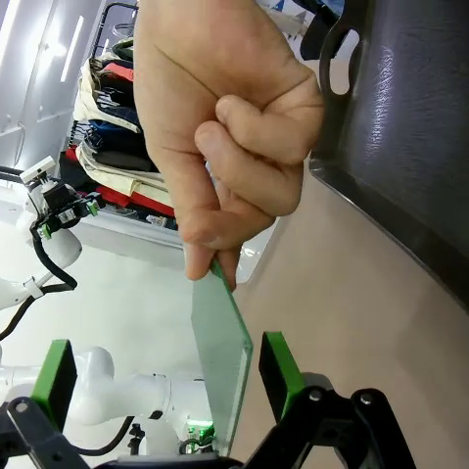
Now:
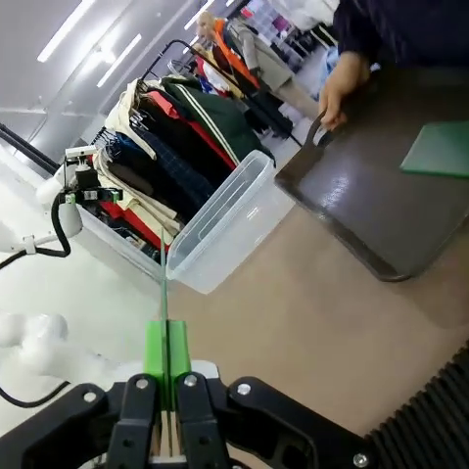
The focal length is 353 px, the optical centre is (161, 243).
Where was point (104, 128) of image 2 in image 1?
[75, 122]
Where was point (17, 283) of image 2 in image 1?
[53, 309]
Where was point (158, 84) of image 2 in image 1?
[110, 55]
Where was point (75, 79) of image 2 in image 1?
[36, 84]
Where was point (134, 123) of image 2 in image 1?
[103, 104]
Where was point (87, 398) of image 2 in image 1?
on the gripper
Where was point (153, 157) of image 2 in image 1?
[136, 130]
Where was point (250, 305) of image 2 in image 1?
[304, 297]
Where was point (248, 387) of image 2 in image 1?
on the gripper
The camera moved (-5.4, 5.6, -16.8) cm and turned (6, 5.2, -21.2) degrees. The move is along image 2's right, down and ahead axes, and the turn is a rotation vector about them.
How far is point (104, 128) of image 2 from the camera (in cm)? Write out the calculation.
Match in image 1: (75, 122)
Lens distortion: too large to triangulate
Estimated depth ≈ 199.6 cm
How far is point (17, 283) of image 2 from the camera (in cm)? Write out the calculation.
Match in image 1: (53, 309)
Lens distortion: too large to triangulate
Estimated depth ≈ 206.9 cm
